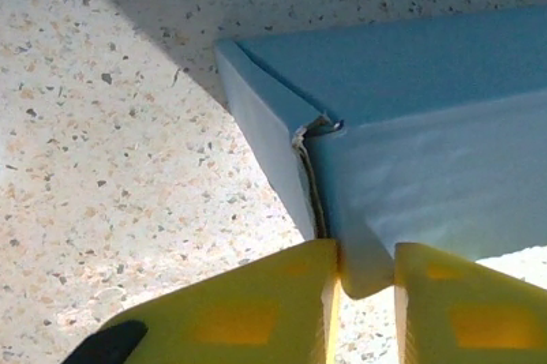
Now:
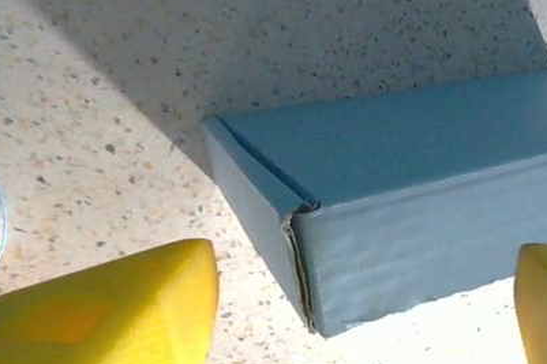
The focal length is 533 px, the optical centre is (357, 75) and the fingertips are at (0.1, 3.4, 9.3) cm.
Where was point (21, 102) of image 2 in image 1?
[3, 26]
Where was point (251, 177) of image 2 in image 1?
[264, 97]
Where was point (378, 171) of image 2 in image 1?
[410, 91]
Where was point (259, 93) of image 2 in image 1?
[273, 15]
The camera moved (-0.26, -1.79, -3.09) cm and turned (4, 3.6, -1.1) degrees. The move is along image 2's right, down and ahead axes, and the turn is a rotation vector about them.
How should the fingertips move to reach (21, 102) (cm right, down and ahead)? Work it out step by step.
Same point in image 1: (3, 26)
Lens distortion: small
Corrected for the turn = (3, 26) rotated by (-4, -3.6, 1.1) degrees = (-45, 55)
Shift in x = -45 − 21 = -66 px
Pixels from centre = -45 − 357 = -402 px
Depth = (focal length × move right − pixels from centre × move ahead) / shift = (533 × (-0.26) − (-402) × (-3.09)) / (-66) = (-138.58 − 1242.18) / (-66) = -1380.76 / (-66) = 20.9 cm
Right of the camera = (x − centre x) × depth / focal length = (21 − 357) × 20.9 / 533 = -13.2 cm
Down from the camera = (y − centre y) × depth / focal length = (102 − 75) × 20.9 / 533 = 1.1 cm
From the fingertips = (right, down, depth) − fingertips = (-13.2, 1.1, 20.9) − (0.1, 3.4, 9.3) = (-13.3, -2.3, 11.6) cm
Between the fingers? no
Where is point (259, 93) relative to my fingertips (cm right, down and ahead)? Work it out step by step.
Same point in image 1: (273, 15)
Lens distortion: small
Corrected for the turn = (273, 15) rotated by (-4, -3.6, 1.1) degrees = (240, 50)
Shift in y = 50 − 93 = -43 px
Pixels from centre = 50 − 75 = -25 px
Depth = (focal length × move down − pixels from centre × move ahead) / shift = (533 × (-1.79) − (-25) × (-3.09)) / (-43) = (-954.07 − 77.25) / (-43) = -1031.32 / (-43) = 24.0 cm
Right of the camera = (x − centre x) × depth / focal length = (259 − 357) × 24.0 / 533 = -4.4 cm
Down from the camera = (y − centre y) × depth / focal length = (93 − 75) × 24.0 / 533 = 0.8 cm
From the fingertips = (right, down, depth) − fingertips = (-4.4, 0.8, 24.0) − (0.1, 3.4, 9.3) = (-4.5, -2.6, 14.7) cm
Between the fingers? no
